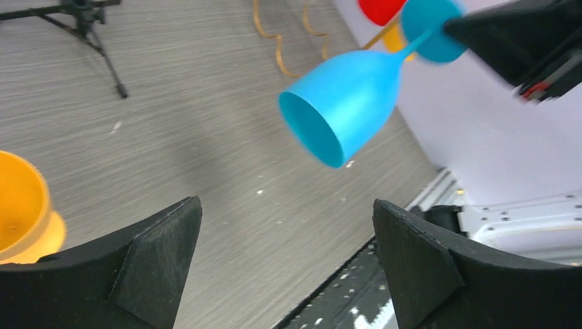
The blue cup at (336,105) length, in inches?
Roughly 4.3 in.
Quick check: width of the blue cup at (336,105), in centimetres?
Roughly 7.3 cm.
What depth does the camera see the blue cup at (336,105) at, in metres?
Roughly 0.218 m.
